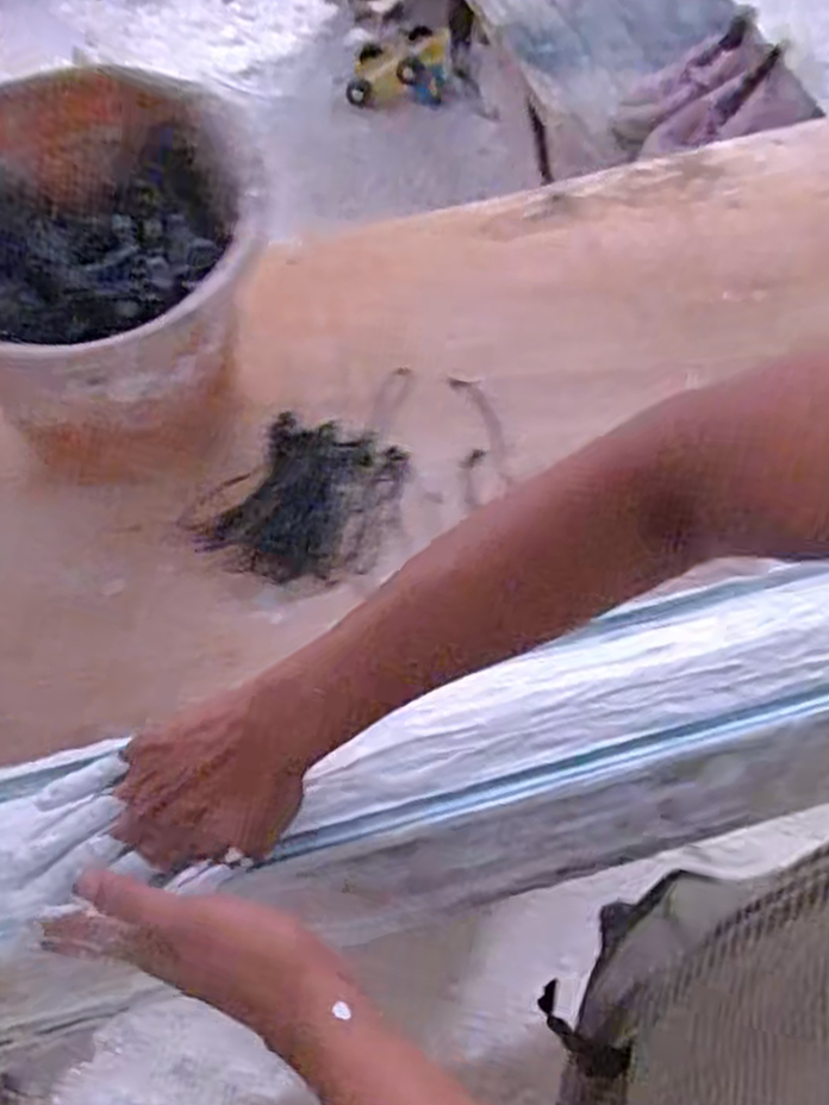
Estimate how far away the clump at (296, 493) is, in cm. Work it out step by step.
Opposite edges: (338, 424), (260, 579)
Real size ≈ 13.6 cm
Apparent size = √((338 − 260)² + (579 − 424)²) = 174 px
Focal length ≈ 920 px
Distance = focal length × real size / apparent size = 920 × 13.6 / 174 = 71.9 cm
